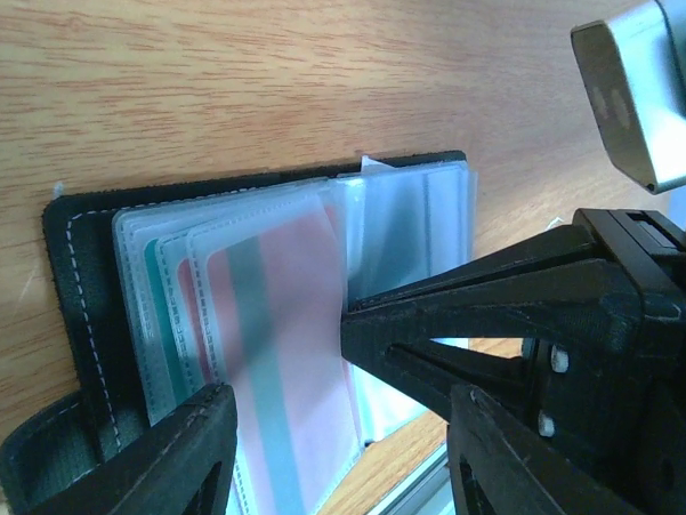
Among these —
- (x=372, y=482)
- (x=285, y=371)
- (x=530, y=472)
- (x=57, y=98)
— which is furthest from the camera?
(x=372, y=482)

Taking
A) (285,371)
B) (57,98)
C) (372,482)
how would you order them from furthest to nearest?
(372,482)
(285,371)
(57,98)

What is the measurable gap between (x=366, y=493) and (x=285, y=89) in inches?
6.06

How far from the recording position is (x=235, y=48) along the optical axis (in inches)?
4.44

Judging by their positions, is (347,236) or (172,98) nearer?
(172,98)

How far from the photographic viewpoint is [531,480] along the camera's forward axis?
0.061 metres

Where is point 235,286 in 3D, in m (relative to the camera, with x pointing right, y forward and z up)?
(-0.025, 0.105, -0.007)

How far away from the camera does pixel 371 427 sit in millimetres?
158

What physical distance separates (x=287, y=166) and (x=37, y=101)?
0.204 feet

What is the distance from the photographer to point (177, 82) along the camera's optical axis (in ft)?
0.340

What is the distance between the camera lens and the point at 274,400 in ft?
0.387

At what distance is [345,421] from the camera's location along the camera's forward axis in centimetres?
14.5

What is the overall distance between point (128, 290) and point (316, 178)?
0.062 meters

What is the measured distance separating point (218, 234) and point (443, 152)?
11.3 centimetres

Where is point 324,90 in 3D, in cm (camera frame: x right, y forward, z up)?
(-0.6, 13.5, 5.1)

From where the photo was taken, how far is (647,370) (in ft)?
0.324

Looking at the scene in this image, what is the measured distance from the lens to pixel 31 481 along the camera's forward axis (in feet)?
0.294

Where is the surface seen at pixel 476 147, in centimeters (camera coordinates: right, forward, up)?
(6.1, 20.2, 5.0)

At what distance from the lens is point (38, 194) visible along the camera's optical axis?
0.087 meters

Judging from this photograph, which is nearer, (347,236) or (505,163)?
(347,236)

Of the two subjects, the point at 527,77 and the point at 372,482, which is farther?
the point at 527,77

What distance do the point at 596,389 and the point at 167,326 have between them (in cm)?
9.9

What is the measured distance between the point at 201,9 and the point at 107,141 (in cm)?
4.0
